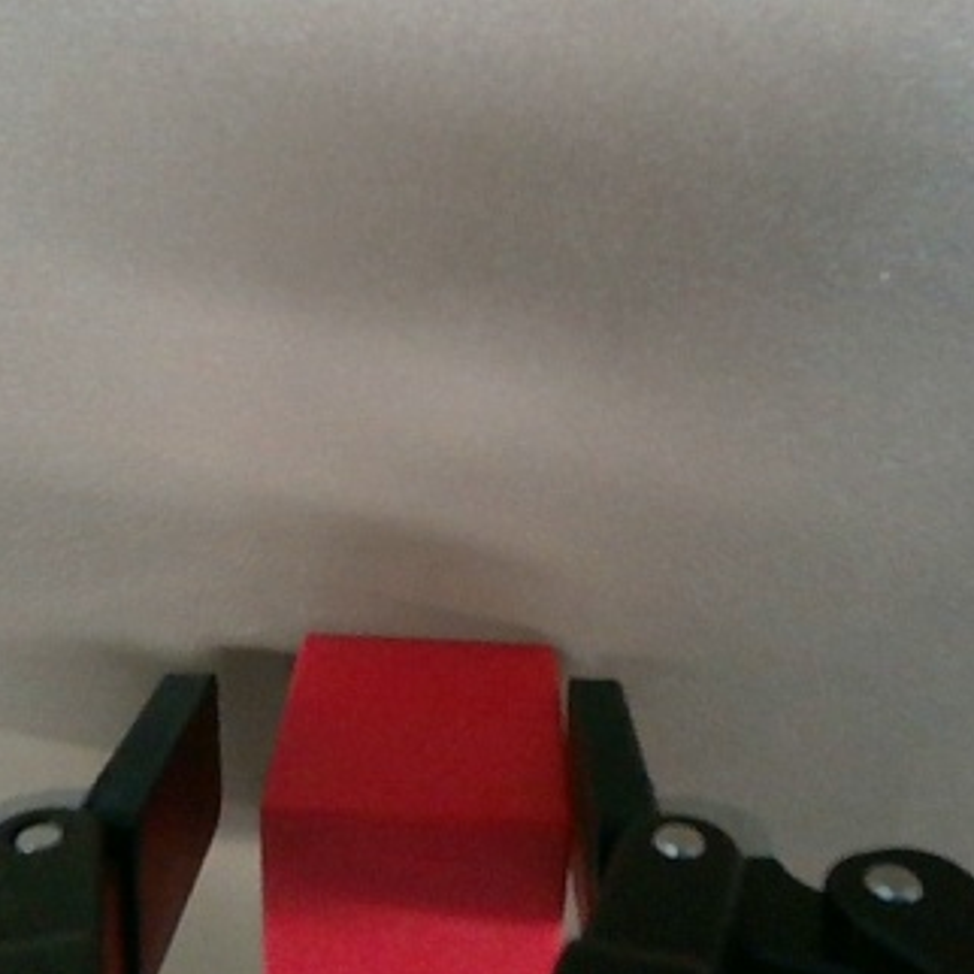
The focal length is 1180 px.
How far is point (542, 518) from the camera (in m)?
0.15
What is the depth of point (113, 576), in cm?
15.5
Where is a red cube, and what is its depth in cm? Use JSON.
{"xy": [418, 818], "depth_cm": 13.0}
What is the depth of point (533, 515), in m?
0.15
